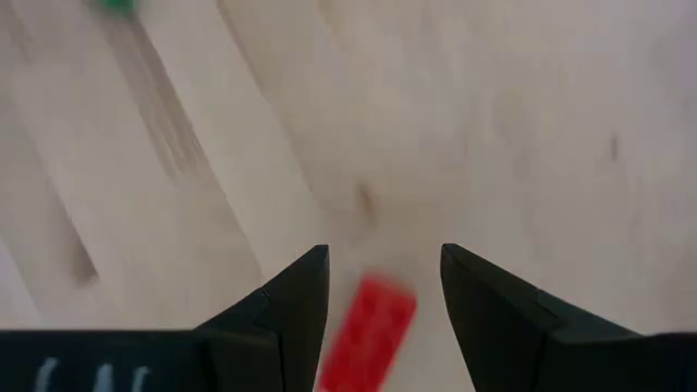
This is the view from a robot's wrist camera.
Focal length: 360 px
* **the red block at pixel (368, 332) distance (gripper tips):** 92 millimeters
